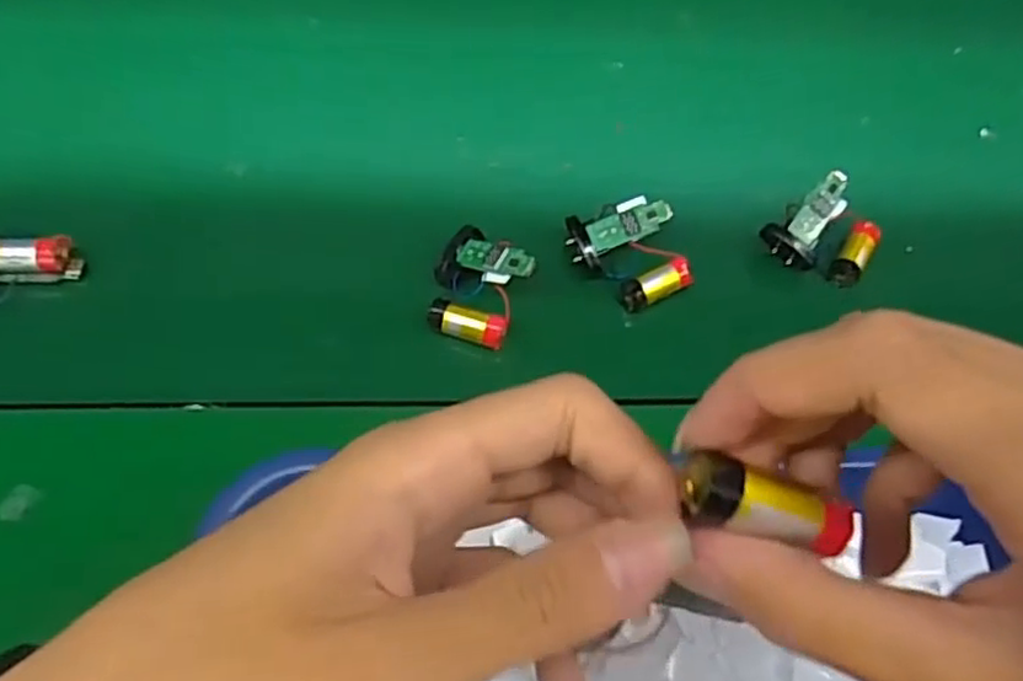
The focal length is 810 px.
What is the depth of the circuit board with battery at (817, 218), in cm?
42.8
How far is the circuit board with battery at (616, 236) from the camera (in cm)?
41.7
